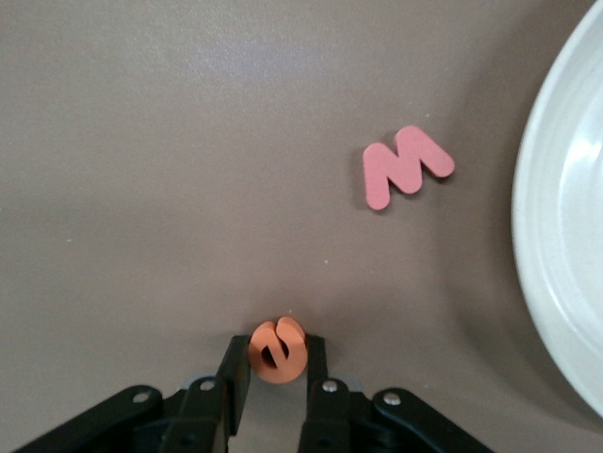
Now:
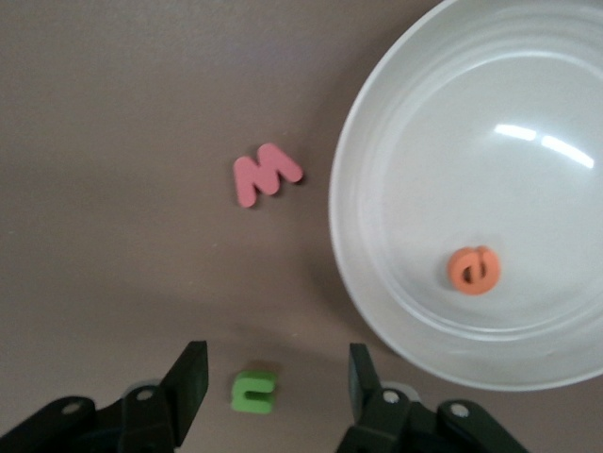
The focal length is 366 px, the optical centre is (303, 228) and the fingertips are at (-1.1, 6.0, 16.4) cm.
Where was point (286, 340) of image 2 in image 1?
[414, 389]
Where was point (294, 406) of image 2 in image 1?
out of view
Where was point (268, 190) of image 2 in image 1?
[408, 187]
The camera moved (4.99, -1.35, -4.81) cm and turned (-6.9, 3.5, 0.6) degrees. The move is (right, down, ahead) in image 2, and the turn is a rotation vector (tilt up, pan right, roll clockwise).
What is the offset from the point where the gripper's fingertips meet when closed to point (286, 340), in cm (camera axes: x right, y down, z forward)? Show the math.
Match in image 1: (414, 389)
Lens distortion: small
Without the rotation = (414, 389) rotated by (6.9, -3.5, -0.6) degrees = (387, 336)
Shift in x = 387 - 286 = 101 px
Pixels from centre = 387 - 303 = 84 px
Depth = (focal length * move right - pixels from centre * move ahead) / shift = (366 * 4.99 - 84 * (-4.81)) / 101 = (1826.34 - (-404.04)) / 101 = 2230.38 / 101 = 22.1 cm
Right of the camera = (x - centre x) * depth / focal length = (286 - 303) * 22.1 / 366 = -1.0 cm
Down from the camera = (y - centre y) * depth / focal length = (340 - 228) * 22.1 / 366 = 6.8 cm
Offset = (right, down, depth) - fingertips = (-1.0, 6.8, 22.1) - (-1.1, 6.0, 16.4) = (0.1, 0.8, 5.7) cm
Between the fingers? no
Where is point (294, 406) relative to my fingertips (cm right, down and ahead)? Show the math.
Match in image 1: out of view, so can't triangulate
Depth by eye: about 22.2 cm
Right of the camera = (x - centre x) * depth / focal length = (294 - 303) * 22.2 / 366 = -0.5 cm
Down from the camera = (y - centre y) * depth / focal length = (406 - 228) * 22.2 / 366 = 10.8 cm
Offset = (right, down, depth) - fingertips = (-0.5, 10.8, 22.2) - (-1.1, 6.0, 16.4) = (0.6, 4.8, 5.8) cm
Between the fingers? no
